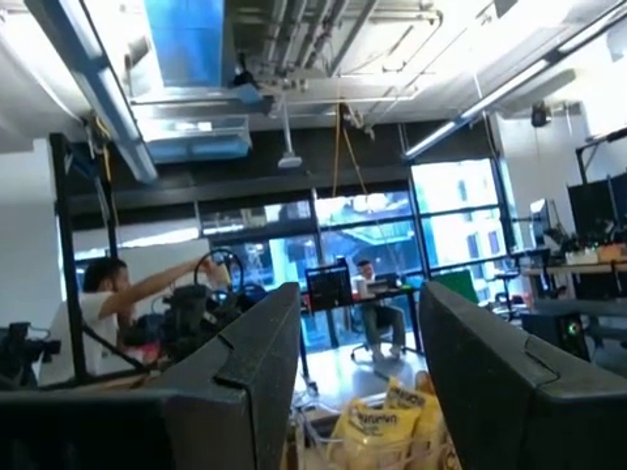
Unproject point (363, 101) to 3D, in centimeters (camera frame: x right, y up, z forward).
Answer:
(49.7, 131.8, 416.9)

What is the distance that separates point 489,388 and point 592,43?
4.526 metres

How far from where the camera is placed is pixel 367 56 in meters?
3.513

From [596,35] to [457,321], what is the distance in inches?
166.67

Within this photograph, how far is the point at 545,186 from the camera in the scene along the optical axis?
4653 millimetres

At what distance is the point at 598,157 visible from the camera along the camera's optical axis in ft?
14.158

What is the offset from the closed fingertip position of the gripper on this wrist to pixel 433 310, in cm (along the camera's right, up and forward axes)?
(1.2, 0.2, -1.3)

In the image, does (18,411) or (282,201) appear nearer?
(18,411)

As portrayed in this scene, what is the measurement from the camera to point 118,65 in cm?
309.8

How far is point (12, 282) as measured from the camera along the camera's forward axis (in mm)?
3351

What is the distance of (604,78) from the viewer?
417.4 centimetres

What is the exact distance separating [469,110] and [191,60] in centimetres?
301.1

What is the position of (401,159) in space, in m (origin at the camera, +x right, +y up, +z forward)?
(1.014, 0.862, 4.849)

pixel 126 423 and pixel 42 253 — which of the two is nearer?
pixel 126 423

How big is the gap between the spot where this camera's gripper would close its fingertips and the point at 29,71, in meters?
3.597

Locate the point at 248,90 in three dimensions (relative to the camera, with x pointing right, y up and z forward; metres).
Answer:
(-0.528, 1.184, 3.508)

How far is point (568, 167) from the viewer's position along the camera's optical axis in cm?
469.7

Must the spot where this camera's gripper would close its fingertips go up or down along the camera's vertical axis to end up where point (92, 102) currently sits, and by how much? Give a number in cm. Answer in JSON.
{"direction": "up", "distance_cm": 87.8}

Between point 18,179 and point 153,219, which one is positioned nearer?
point 18,179

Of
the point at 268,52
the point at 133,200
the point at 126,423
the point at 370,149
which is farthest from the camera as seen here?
the point at 370,149

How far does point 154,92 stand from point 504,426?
378.6 centimetres

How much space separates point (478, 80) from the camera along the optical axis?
4.063 meters

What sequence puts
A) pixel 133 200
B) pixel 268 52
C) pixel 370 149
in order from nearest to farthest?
1. pixel 268 52
2. pixel 133 200
3. pixel 370 149

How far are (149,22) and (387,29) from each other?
1.695 metres

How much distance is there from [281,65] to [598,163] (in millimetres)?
3417

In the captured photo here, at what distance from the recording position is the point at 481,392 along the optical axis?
0.245ft

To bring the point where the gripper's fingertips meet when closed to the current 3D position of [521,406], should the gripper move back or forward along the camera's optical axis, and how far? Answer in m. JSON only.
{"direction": "back", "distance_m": 0.046}
